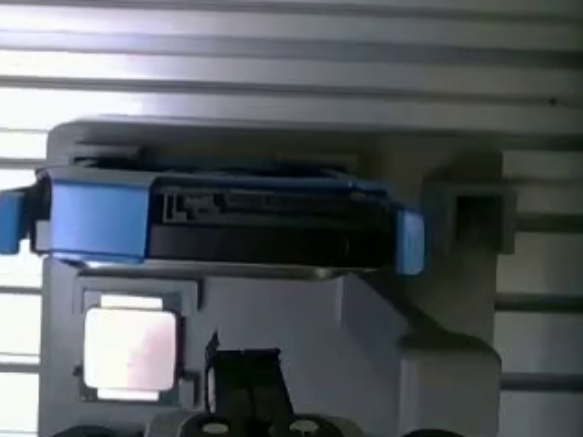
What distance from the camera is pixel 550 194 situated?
0.368m

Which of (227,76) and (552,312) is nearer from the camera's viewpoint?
(227,76)

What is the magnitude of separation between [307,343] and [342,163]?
0.288ft

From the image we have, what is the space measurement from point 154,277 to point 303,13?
0.144 meters

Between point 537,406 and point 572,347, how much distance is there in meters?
0.034

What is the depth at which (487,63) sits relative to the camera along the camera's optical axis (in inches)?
14.03

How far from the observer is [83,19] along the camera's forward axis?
0.332m

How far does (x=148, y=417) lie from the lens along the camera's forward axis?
1.121 ft

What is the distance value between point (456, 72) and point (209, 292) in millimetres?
158

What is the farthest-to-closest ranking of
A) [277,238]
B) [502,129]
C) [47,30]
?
[502,129]
[47,30]
[277,238]

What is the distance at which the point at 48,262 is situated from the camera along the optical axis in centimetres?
33.6

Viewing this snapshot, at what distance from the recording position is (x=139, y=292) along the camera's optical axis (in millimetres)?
332

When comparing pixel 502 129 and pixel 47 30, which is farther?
pixel 502 129

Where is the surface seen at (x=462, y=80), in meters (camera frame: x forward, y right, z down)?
(0.356, 0.081, -0.067)

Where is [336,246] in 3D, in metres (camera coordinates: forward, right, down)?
(0.201, 0.012, 0.007)

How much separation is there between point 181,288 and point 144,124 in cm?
8.0

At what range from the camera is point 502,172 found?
0.362 m

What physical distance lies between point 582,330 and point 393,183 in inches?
4.66

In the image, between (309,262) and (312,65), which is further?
(312,65)

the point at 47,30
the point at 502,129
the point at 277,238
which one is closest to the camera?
the point at 277,238

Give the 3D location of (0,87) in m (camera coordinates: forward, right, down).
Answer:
(0.331, -0.140, -0.063)

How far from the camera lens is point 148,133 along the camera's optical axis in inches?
13.36

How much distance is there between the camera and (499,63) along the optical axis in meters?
0.357
